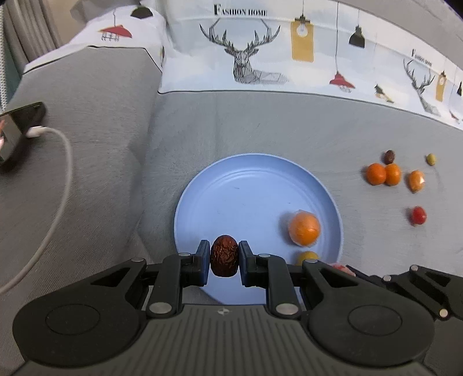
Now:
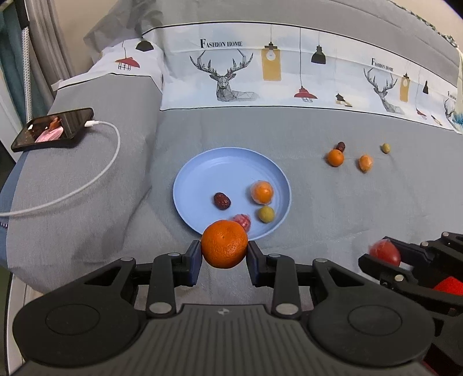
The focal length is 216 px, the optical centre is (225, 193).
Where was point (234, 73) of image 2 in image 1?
[256, 48]
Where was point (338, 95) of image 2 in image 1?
[376, 87]
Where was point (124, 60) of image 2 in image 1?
[112, 29]
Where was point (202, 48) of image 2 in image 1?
[217, 16]
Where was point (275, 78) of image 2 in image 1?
[306, 59]
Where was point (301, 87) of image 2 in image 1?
[337, 73]
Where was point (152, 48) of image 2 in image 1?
[151, 14]
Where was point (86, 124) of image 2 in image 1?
[28, 134]
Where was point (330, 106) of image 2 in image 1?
[369, 99]
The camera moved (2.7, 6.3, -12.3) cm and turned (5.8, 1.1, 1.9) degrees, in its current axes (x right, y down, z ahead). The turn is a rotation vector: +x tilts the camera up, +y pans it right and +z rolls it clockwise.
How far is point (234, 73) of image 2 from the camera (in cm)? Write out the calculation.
Same point in image 1: (256, 48)
Lens distortion: too large to triangulate
Depth: about 57.9 cm
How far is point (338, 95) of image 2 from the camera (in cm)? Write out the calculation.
Same point in image 1: (376, 87)
Lens distortion: too large to triangulate
Depth: about 59.4 cm
